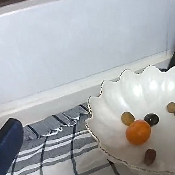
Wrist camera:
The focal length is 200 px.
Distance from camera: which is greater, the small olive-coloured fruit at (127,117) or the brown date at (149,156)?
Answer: The small olive-coloured fruit.
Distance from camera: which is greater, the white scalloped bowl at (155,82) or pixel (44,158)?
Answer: The white scalloped bowl at (155,82).
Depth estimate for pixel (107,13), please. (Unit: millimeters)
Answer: Roughly 405 mm.
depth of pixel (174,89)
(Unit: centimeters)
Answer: Roughly 41.9 cm.
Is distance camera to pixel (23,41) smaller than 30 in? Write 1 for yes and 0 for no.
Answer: 1
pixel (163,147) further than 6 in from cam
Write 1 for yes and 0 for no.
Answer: 1
